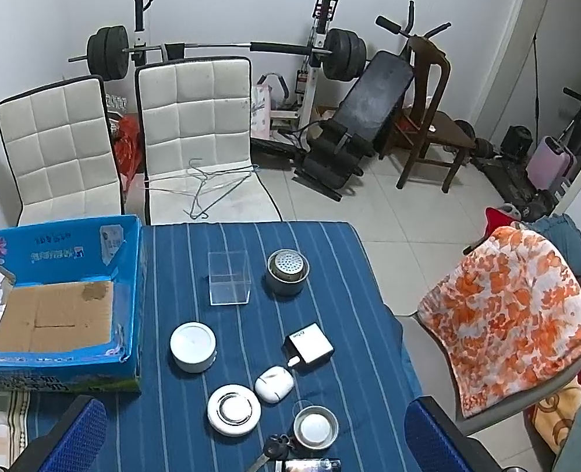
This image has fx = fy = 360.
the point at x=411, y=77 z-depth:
2.0 meters
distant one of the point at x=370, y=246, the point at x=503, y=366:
The point at x=370, y=246
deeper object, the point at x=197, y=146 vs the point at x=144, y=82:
The point at x=197, y=146
